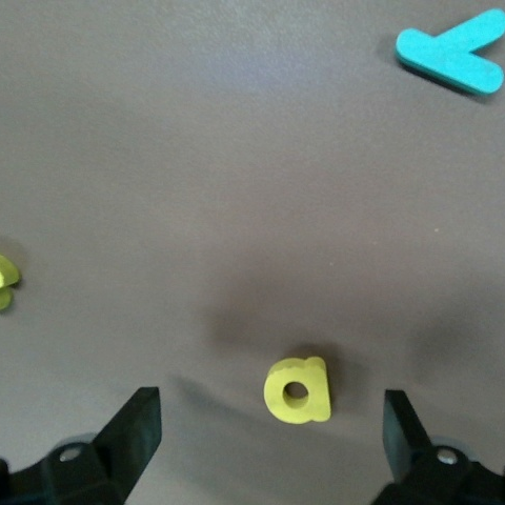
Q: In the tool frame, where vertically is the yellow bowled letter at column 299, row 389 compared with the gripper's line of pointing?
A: Up 0.6 centimetres.
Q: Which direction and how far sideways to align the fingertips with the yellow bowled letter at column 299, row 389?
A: Right 1.0 centimetres.
